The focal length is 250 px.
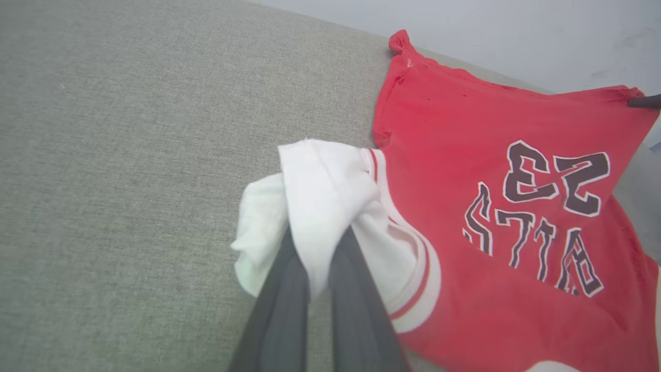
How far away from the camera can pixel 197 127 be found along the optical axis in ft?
0.612

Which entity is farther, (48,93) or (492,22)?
(492,22)

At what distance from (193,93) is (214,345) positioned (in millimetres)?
181

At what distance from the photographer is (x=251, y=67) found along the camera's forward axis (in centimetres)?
24.2

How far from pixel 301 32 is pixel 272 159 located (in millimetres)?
206

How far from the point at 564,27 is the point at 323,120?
0.660 m

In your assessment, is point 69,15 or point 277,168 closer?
point 277,168

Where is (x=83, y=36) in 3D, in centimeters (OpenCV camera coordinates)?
(-22.4, -12.7, 21.9)

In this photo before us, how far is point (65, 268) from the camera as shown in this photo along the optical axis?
4.83 inches

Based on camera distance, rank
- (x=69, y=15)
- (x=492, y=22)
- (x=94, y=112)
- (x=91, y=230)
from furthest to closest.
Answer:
(x=492, y=22) > (x=69, y=15) > (x=94, y=112) > (x=91, y=230)

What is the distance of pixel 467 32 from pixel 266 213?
63.9cm

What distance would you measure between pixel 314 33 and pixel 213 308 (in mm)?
315

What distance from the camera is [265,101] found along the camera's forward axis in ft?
0.718

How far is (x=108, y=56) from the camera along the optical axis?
0.209m

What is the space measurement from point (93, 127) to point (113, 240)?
87 millimetres

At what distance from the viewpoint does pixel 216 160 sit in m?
0.176

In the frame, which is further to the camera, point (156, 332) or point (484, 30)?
point (484, 30)

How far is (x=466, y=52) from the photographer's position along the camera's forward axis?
573 mm

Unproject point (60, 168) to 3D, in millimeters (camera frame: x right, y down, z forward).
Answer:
(-165, -5, 148)

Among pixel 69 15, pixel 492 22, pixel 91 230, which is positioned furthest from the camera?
pixel 492 22

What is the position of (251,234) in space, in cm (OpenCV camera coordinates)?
(-2.7, 2.0, 8.8)

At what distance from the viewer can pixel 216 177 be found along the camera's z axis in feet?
0.555

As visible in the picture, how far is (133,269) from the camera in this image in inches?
5.15
